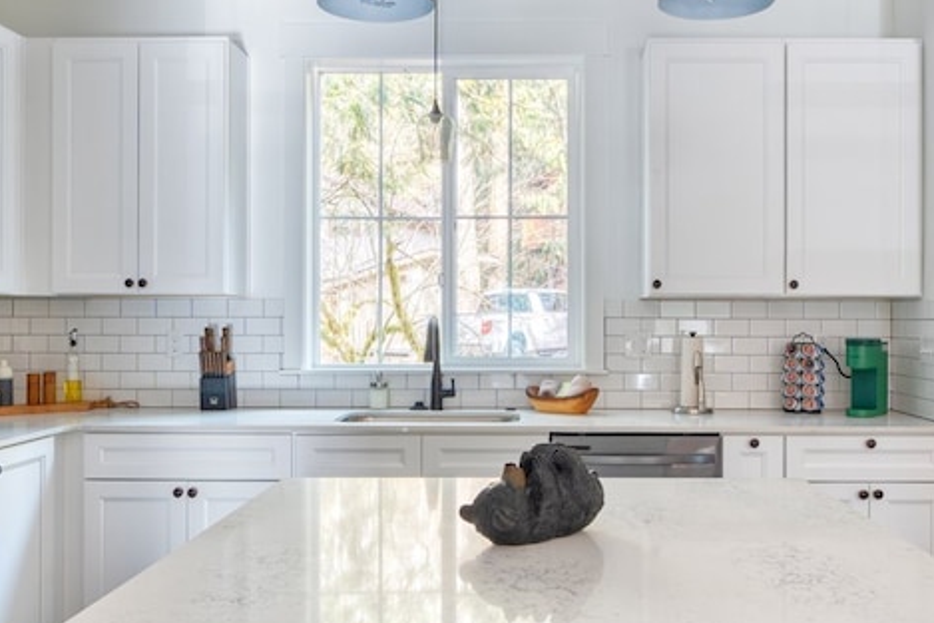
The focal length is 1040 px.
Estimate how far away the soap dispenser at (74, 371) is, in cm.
450.0
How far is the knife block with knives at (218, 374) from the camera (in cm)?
444.1
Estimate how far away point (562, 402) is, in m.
4.238
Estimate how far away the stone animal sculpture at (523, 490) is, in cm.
192.5
